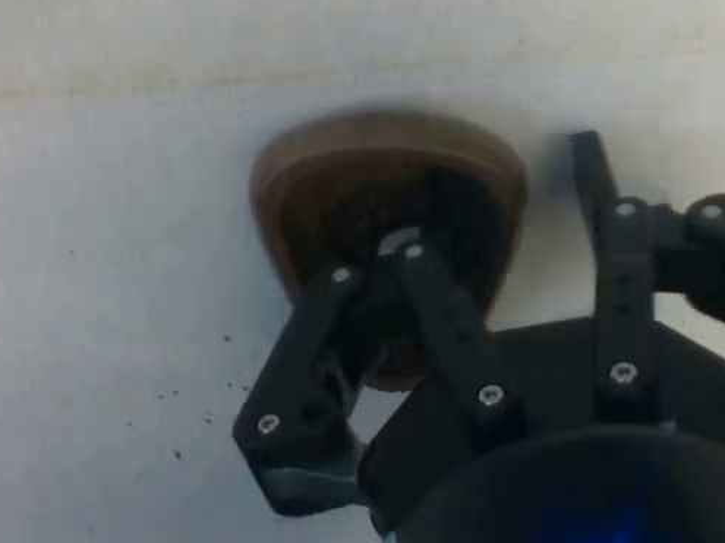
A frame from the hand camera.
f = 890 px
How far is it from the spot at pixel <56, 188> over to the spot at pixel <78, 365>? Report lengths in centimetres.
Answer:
approx. 7 cm
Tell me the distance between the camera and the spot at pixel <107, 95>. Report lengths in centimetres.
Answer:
approx. 26 cm
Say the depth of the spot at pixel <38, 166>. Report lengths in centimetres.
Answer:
approx. 27 cm
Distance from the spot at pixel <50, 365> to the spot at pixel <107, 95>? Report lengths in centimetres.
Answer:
approx. 10 cm
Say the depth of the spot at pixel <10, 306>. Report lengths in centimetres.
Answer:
approx. 30 cm
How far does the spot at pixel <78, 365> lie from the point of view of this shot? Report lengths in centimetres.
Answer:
approx. 31 cm
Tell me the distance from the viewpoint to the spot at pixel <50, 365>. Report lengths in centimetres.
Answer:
approx. 31 cm
